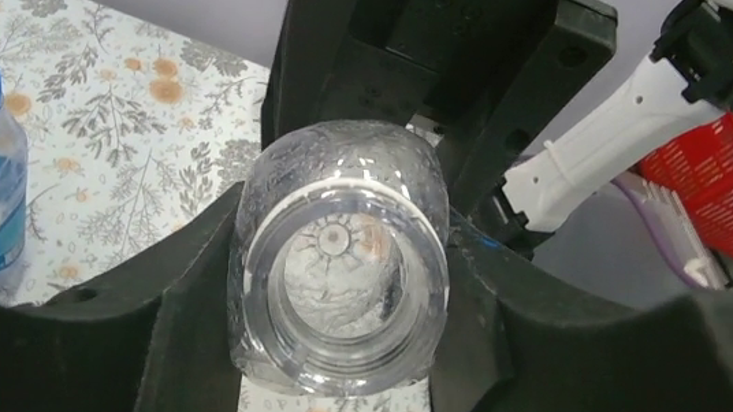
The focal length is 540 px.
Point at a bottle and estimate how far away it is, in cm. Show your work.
Location: (338, 279)
Opposite edges: (336, 396), (341, 122)
Span in the image = √((341 − 336)² + (396 − 122)²) = 274 px
Real span ≈ 6.1 cm
Depth = focal length × real span ÷ span in the image = 540 × 6.1 ÷ 274 = 12.0 cm
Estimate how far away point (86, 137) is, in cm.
55.6
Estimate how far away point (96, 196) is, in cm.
51.8
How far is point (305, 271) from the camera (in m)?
0.109
